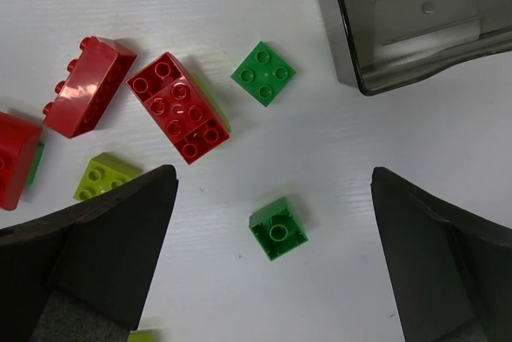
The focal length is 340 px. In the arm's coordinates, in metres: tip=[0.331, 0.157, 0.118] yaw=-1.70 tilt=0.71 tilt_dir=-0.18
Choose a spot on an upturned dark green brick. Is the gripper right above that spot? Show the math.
Upturned dark green brick: at (278, 230)
Spot straight below the gripper: (272, 134)
Gap right in the image ≈ 0.004 m
Gap up in the image ≈ -0.069 m
Image right, in the arm's axes = (cos(yaw), sin(yaw)) = (cos(-1.70), sin(-1.70)) = (-0.129, -0.992)
Image up, in the arm's axes = (-sin(yaw), cos(yaw)) = (0.992, -0.129)
Move = gap right * image right + gap up * image up = 0.004 * (-0.129, -0.992) + (-0.069) * (0.992, -0.129) = (-0.069, 0.005) m
New position = tip + move = (0.331, 0.157) + (-0.069, 0.005) = (0.262, 0.162) m
Distance to move = sqrt((-0.069)^2 + 0.005^2) = 0.069 m
Lined up (within 0.02 m)? 0.069 >= 0.02, so no
